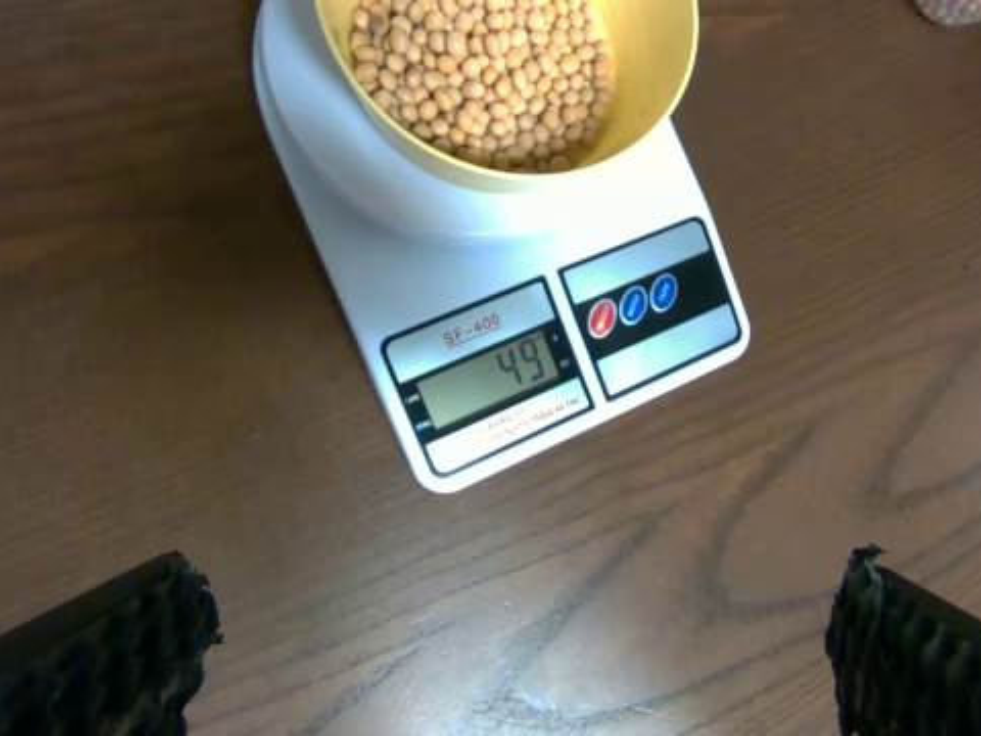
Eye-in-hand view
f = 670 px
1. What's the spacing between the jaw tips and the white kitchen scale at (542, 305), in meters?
0.17 m
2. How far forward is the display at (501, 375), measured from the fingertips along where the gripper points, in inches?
6 in
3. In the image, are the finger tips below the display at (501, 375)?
yes
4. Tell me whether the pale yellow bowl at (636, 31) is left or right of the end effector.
right
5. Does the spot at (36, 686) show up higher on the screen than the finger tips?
no
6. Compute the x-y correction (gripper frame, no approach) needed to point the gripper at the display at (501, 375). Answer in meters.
left 0.01 m, down 0.04 m
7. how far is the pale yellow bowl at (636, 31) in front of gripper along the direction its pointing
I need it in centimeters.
19 cm
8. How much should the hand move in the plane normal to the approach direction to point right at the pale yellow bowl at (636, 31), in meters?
right 0.04 m, up 0.08 m
